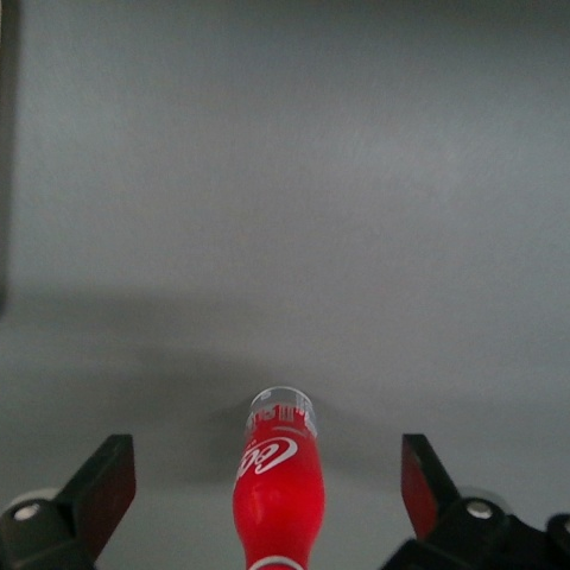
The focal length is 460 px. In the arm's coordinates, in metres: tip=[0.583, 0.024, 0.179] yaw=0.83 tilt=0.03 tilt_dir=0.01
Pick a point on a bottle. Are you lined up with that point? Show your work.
Bottle: pixel (278, 487)
Where the gripper would land: (273, 322)
Gap right in the picture ≈ 0.003 m
Gap up in the picture ≈ -0.055 m
Picture right, in the arm's axes = (cos(yaw), sin(yaw)) = (cos(0.83), sin(0.83)) = (0.675, 0.738)
Picture up, in the arm's axes = (-sin(yaw), cos(yaw)) = (-0.738, 0.675)
Move = gap right · picture right + gap up · picture up = 0.003 · (0.675, 0.738) + (-0.055) · (-0.738, 0.675) = (0.043, -0.035) m
Target = tip + move = (0.583, 0.024) + (0.043, -0.035) = (0.626, -0.011) m
Length of the move = √(0.043² + (-0.035)²) = 0.055 m
Lined up (within 0.02 m)? 0.055 ≥ 0.02, so no
